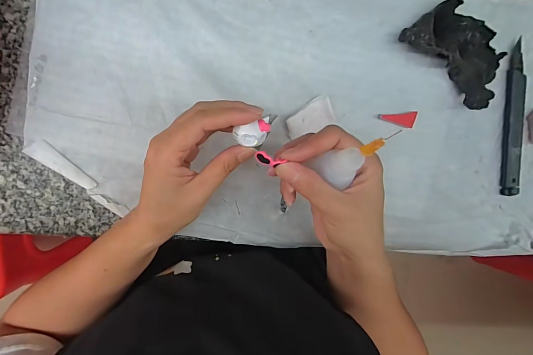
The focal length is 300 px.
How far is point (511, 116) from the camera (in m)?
0.28
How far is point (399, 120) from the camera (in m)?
0.28
